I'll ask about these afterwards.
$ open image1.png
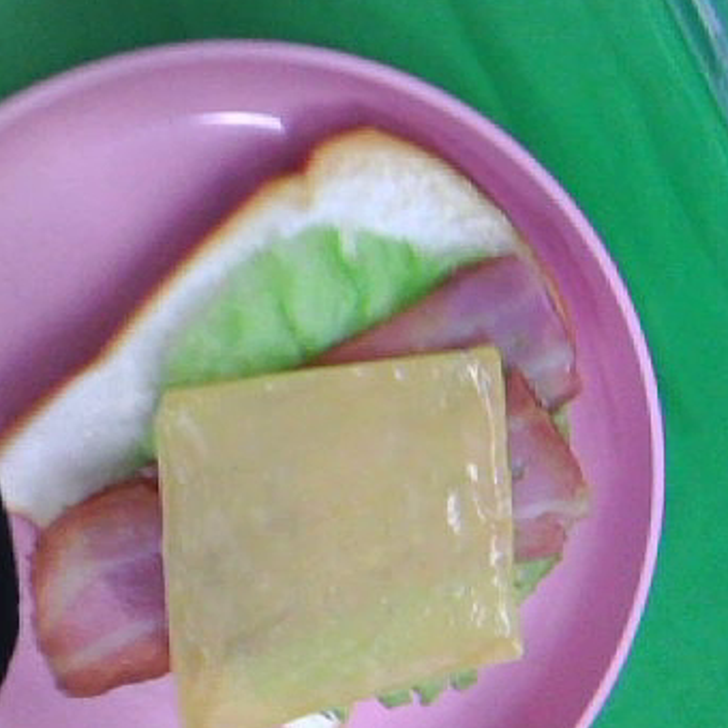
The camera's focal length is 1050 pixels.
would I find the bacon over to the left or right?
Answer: Left.
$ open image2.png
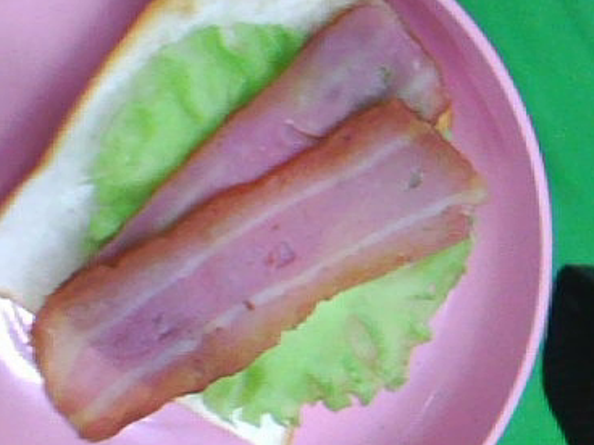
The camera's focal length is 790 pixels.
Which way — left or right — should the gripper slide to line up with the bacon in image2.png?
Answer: Left.
